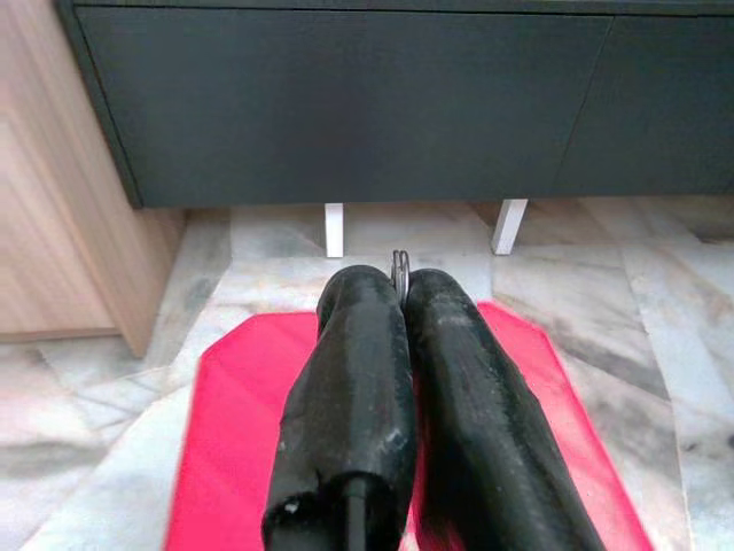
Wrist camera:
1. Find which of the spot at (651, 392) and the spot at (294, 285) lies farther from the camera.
spot at (294, 285)
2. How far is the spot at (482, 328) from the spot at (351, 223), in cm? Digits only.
110.5
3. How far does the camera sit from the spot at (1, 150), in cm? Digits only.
55.2
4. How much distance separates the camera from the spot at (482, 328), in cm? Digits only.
7.1
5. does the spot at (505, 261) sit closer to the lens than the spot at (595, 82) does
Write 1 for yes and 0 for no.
0
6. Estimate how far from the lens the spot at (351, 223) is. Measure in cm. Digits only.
116.8
